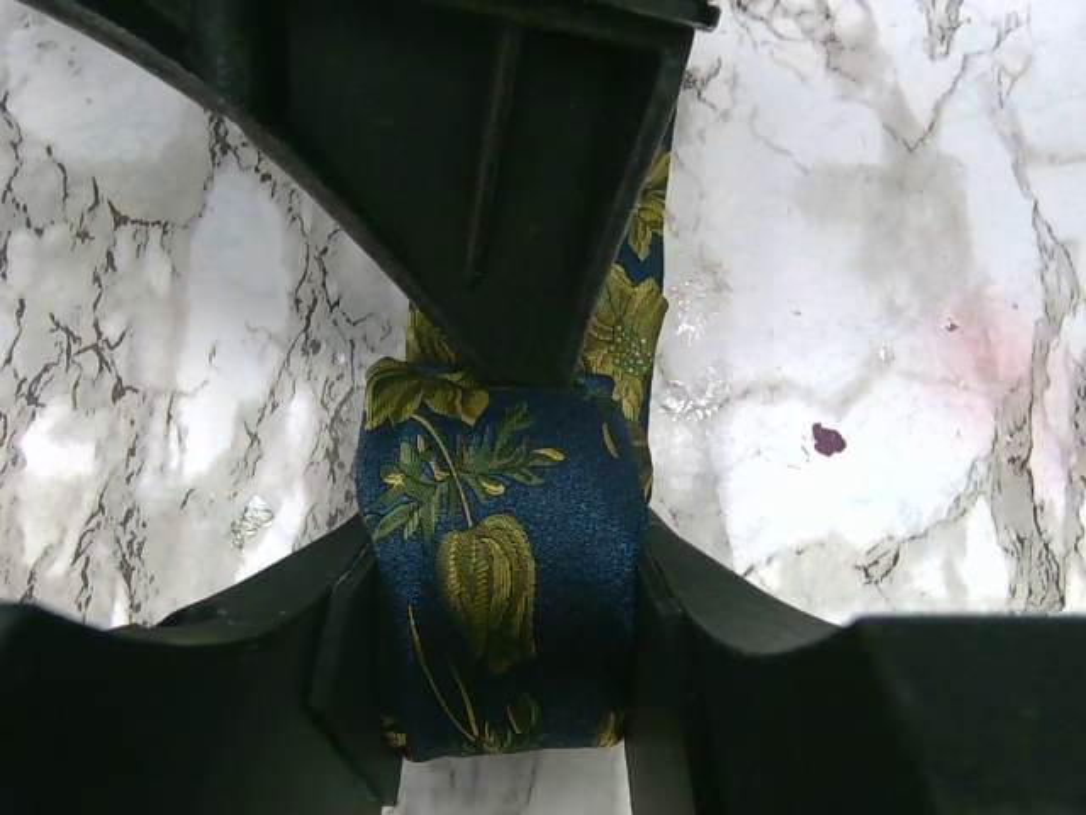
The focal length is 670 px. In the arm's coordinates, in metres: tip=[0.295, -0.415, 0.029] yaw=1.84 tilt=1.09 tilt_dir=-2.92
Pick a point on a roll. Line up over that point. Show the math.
Roll: pixel (501, 544)
Spot straight below the gripper: (519, 499)
Offset right in the picture ≈ -0.005 m
Offset up in the picture ≈ -0.011 m
Picture right, in the arm's axes = (cos(yaw), sin(yaw)) = (cos(1.84), sin(1.84)) = (-0.266, 0.964)
Picture up, in the arm's axes = (-sin(yaw), cos(yaw)) = (-0.964, -0.266)
Move = offset right × picture right + offset up × picture up = -0.005 × (-0.266, 0.964) + (-0.011) × (-0.964, -0.266) = (0.012, -0.002) m
Goal = tip + move = (0.295, -0.415) + (0.012, -0.002) = (0.307, -0.417) m
Length of the move = √(0.012² + (-0.002)²) = 0.012 m
Lined up already (within 0.02 m)? 0.012 < 0.02, so yes
